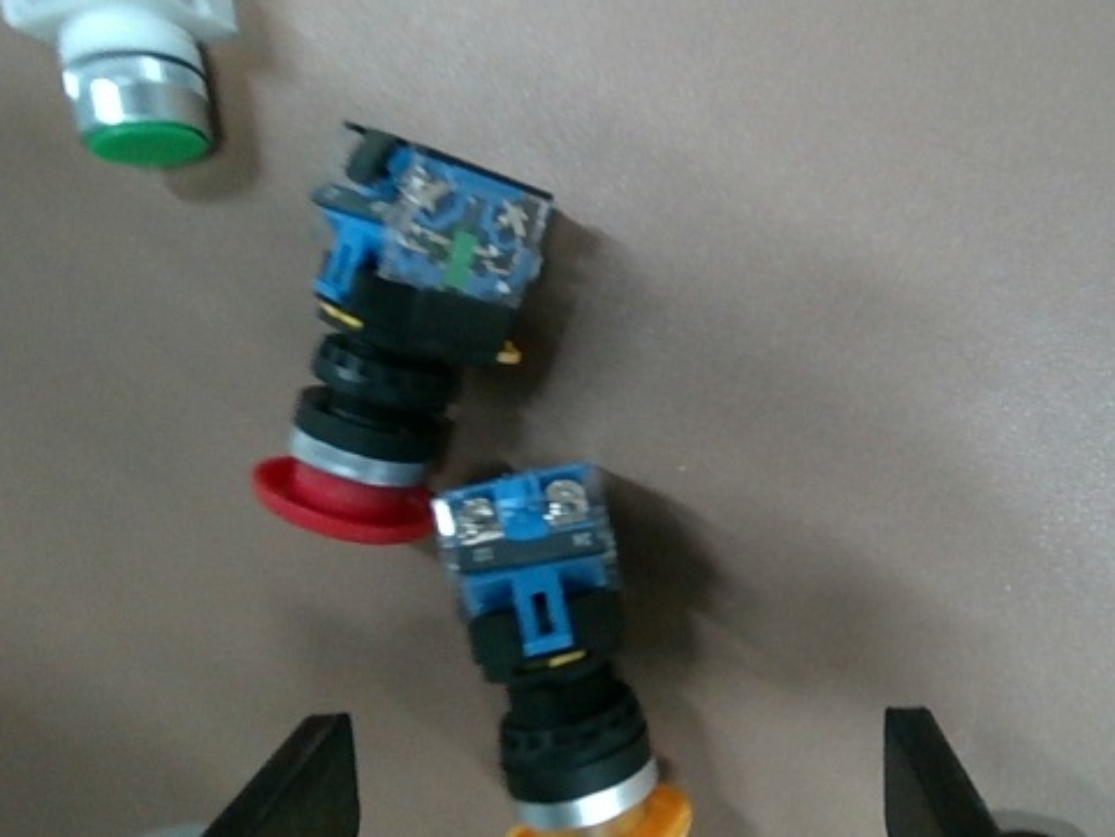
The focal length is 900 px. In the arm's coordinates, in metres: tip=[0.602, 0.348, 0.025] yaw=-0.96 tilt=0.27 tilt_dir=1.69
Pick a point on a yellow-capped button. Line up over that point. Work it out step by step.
Yellow-capped button: pixel (552, 710)
Where the gripper would land: (626, 722)
Error right in the image ~ -0.012 m
Error up in the image ~ 0.004 m
Image right, in the arm's axes = (cos(yaw), sin(yaw)) = (cos(-0.96), sin(-0.96)) = (0.574, -0.819)
Image up, in the arm's axes = (-sin(yaw), cos(yaw)) = (0.819, 0.574)
Move = error right * image right + error up * image up = -0.012 * (0.574, -0.819) + 0.004 * (0.819, 0.574) = (-0.004, 0.012) m
New position = tip + move = (0.602, 0.348) + (-0.004, 0.012) = (0.598, 0.360) m
Distance to move = sqrt((-0.004)**2 + 0.012**2) = 0.013 m
Lined up to begin with (within 0.02 m)? 0.013 < 0.02, so yes
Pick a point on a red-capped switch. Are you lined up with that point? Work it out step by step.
Red-capped switch: pixel (395, 341)
Where the gripper would land: (626, 722)
Error right in the image ~ -0.041 m
Error up in the image ~ 0.071 m
Image right, in the arm's axes = (cos(yaw), sin(yaw)) = (cos(-0.96), sin(-0.96)) = (0.574, -0.819)
Image up, in the arm's axes = (-sin(yaw), cos(yaw)) = (0.819, 0.574)
Move = error right * image right + error up * image up = -0.041 * (0.574, -0.819) + 0.071 * (0.819, 0.574) = (0.035, 0.074) m
New position = tip + move = (0.602, 0.348) + (0.035, 0.074) = (0.637, 0.422) m
Distance to move = sqrt(0.035**2 + 0.074**2) = 0.082 m
Lined up (within 0.02 m)? 0.082 >= 0.02, so no
